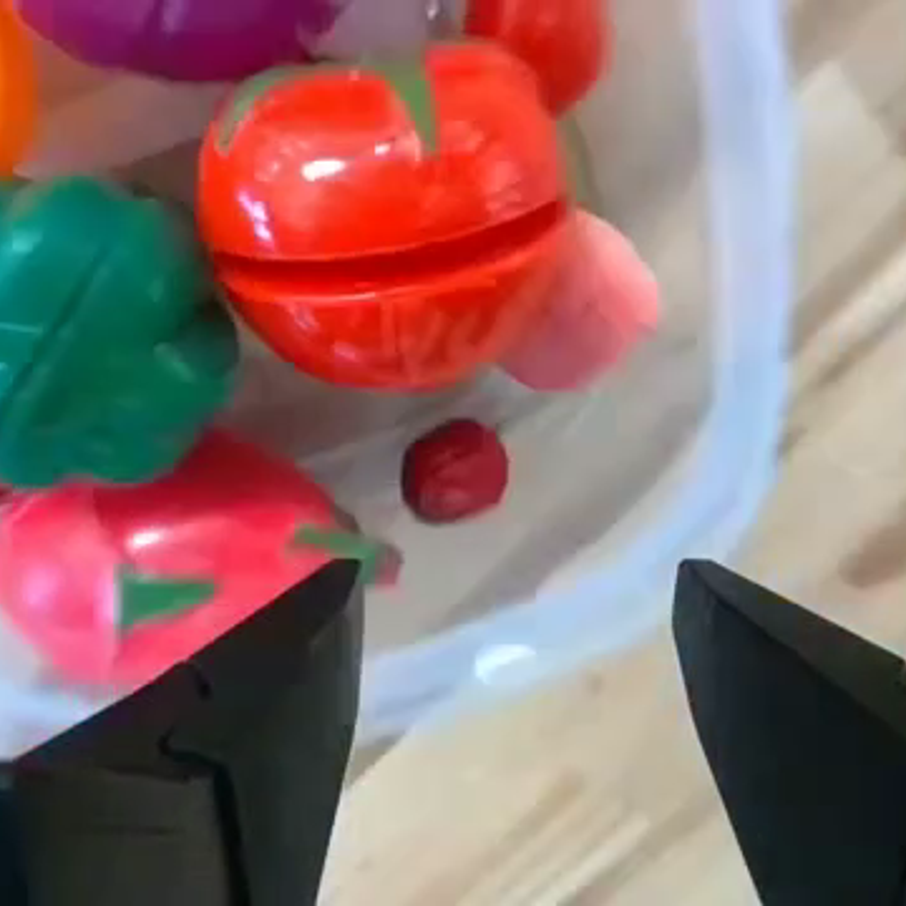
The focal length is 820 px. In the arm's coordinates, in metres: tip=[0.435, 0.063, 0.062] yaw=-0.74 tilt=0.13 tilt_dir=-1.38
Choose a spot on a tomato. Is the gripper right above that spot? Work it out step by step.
Tomato: pixel (381, 179)
Spot straight below the gripper: (481, 430)
Error right in the image ≈ -0.018 m
Error up in the image ≈ 0.052 m
Image right, in the arm's axes = (cos(yaw), sin(yaw)) = (cos(-0.74), sin(-0.74)) = (0.738, -0.674)
Image up, in the arm's axes = (-sin(yaw), cos(yaw)) = (0.674, 0.738)
Move = error right * image right + error up * image up = -0.018 * (0.738, -0.674) + 0.052 * (0.674, 0.738) = (0.022, 0.051) m
New position = tip + move = (0.435, 0.063) + (0.022, 0.051) = (0.457, 0.114) m
Length of the move = sqrt(0.022^2 + 0.051^2) = 0.056 m
Lined up (within 0.02 m)? 0.056 >= 0.02, so no
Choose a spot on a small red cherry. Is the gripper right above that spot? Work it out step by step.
Small red cherry: pixel (459, 464)
Spot straight below the gripper: (481, 430)
Error right in the image ≈ -0.004 m
Error up in the image ≈ -0.005 m
Image right, in the arm's axes = (cos(yaw), sin(yaw)) = (cos(-0.74), sin(-0.74)) = (0.738, -0.674)
Image up, in the arm's axes = (-sin(yaw), cos(yaw)) = (0.674, 0.738)
Move = error right * image right + error up * image up = -0.004 * (0.738, -0.674) + (-0.005) * (0.674, 0.738) = (-0.006, -0.001) m
New position = tip + move = (0.435, 0.063) + (-0.006, -0.001) = (0.429, 0.062) m
Length of the move = sqrt((-0.006)^2 + (-0.001)^2) = 0.006 m
Lined up (within 0.02 m)? 0.006 < 0.02, so yes
